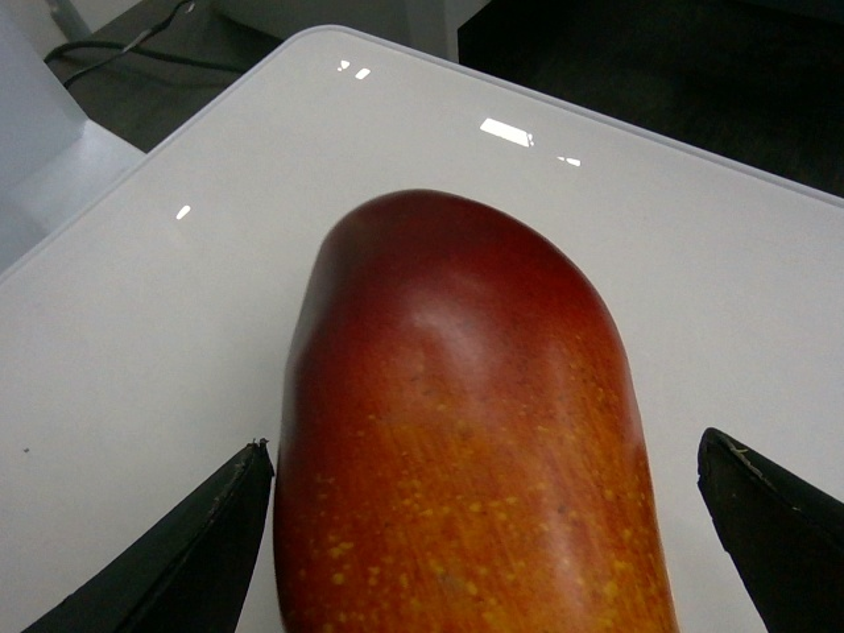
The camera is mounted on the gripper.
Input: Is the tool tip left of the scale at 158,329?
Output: No.
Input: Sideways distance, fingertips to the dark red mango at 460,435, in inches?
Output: 0.2 in to the left.
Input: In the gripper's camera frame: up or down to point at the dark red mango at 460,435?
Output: Up.
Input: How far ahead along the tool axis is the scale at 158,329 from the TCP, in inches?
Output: 3.0 in.
